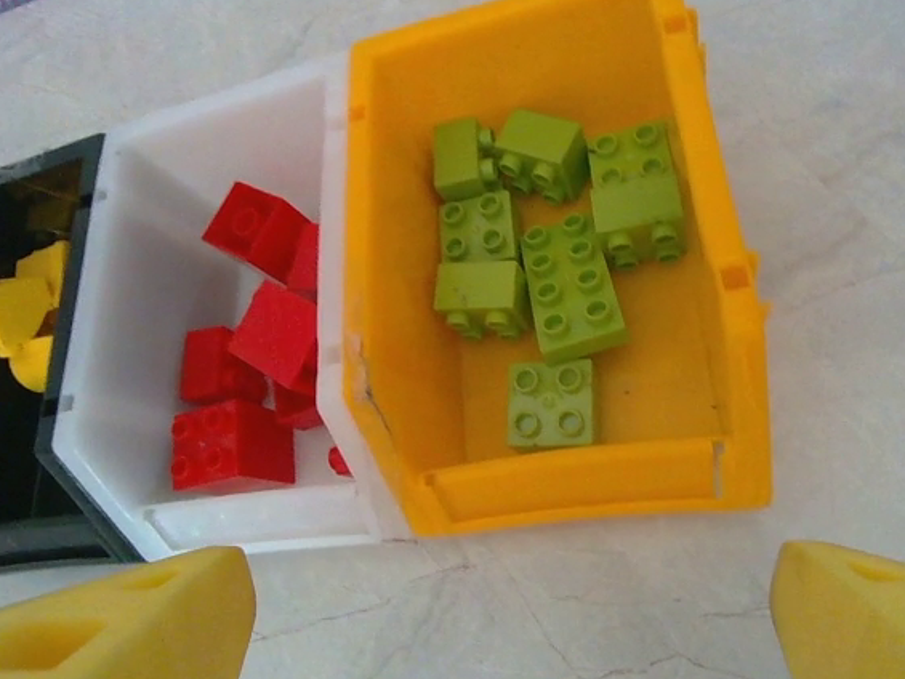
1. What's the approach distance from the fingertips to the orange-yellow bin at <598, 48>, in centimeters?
About 18.4 centimeters
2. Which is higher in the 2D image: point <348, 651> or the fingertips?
The fingertips
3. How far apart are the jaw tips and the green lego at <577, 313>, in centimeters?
About 14.6 centimeters
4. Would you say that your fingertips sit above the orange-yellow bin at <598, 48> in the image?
No
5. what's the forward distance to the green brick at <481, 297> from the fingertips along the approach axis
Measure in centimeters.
About 15.2 centimeters
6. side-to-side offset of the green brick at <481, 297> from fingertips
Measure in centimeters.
Left 0.9 centimeters
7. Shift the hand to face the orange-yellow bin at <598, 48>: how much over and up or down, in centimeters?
Right 3.3 centimeters, up 6.7 centimeters
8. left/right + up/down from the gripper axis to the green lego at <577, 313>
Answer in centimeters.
Right 2.6 centimeters, down 2.0 centimeters
